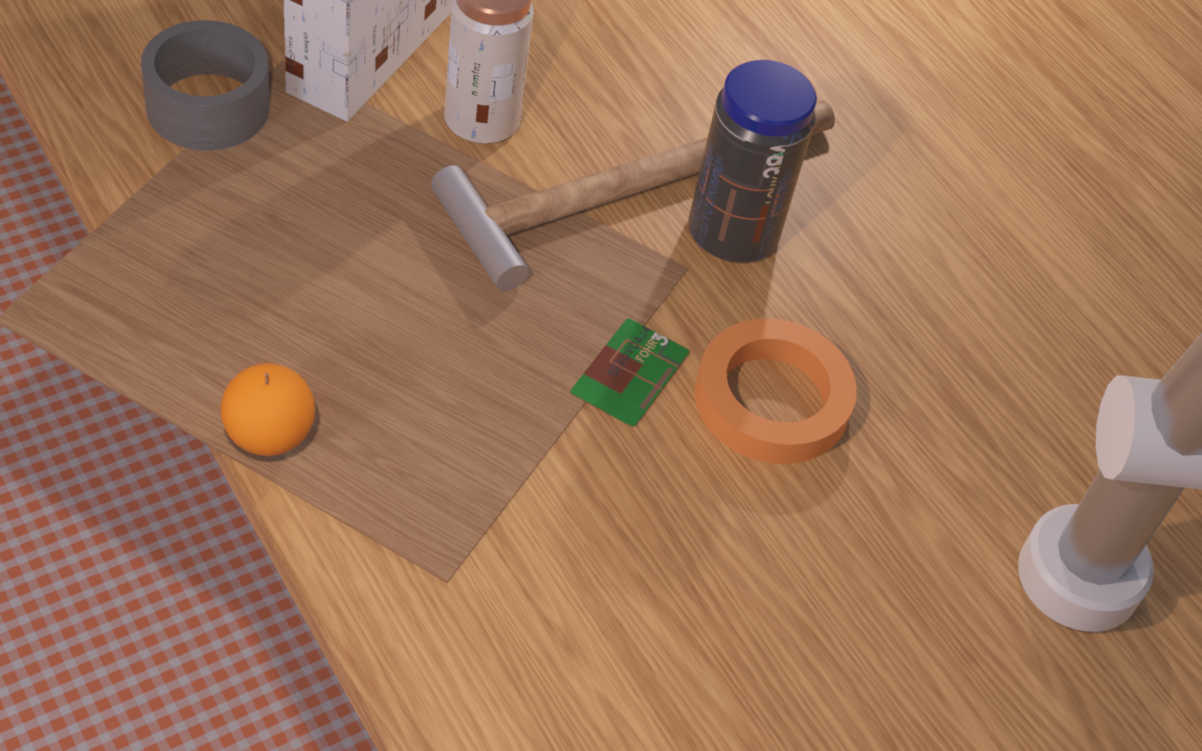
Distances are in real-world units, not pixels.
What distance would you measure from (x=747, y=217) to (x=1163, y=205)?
38.7 centimetres

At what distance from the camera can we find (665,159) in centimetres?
139.6

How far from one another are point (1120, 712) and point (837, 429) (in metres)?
0.27

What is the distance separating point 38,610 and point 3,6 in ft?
2.18

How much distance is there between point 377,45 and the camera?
4.589ft

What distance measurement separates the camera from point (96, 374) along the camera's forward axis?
1.24 meters

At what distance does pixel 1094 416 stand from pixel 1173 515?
96 millimetres

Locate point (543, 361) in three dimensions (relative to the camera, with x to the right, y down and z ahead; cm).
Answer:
(-4.2, -1.0, 128.9)

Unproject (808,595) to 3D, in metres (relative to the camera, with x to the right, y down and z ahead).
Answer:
(0.139, 0.148, 1.197)

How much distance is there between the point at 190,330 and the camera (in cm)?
126.8

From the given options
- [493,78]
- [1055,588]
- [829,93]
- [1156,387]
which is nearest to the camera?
[1156,387]

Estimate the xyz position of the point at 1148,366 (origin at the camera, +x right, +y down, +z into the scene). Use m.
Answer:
(0.419, -0.007, 1.361)

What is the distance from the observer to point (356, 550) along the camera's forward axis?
3.856 feet

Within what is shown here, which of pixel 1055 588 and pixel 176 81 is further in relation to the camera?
pixel 176 81

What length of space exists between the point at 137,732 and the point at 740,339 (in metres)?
0.82

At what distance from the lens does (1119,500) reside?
3.683 feet

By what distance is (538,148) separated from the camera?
1425mm

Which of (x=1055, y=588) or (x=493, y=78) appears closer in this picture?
(x=1055, y=588)

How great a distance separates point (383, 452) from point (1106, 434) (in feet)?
1.57

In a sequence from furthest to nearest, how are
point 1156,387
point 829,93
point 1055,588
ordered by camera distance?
point 829,93, point 1055,588, point 1156,387

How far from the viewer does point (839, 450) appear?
1276 mm

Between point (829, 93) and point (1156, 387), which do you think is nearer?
point (1156, 387)

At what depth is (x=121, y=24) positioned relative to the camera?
57.22 inches
